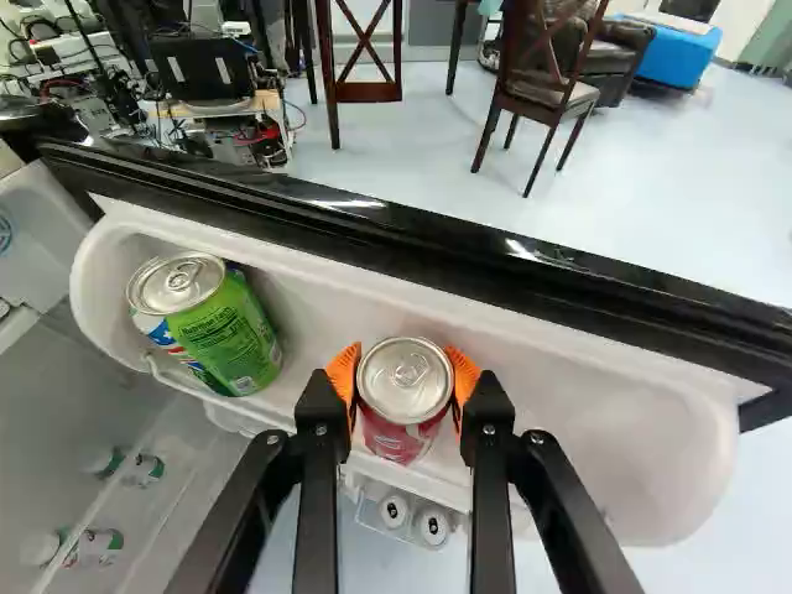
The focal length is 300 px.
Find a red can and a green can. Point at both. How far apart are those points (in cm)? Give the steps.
Red can: pixel (405, 374), depth ≈ 16.2 cm
Green can: pixel (213, 312), depth ≈ 17.0 cm
Offset across the image ≈ 11.6 cm
Depth offset = 17.0 − 16.2 = 0.8 cm
Total distance = √(offset across the image² + depth offset²) = √(11.6² + 0.8²) = 11.6 cm
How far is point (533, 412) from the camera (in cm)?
21.0
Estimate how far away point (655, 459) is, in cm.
16.4
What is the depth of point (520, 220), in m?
1.515
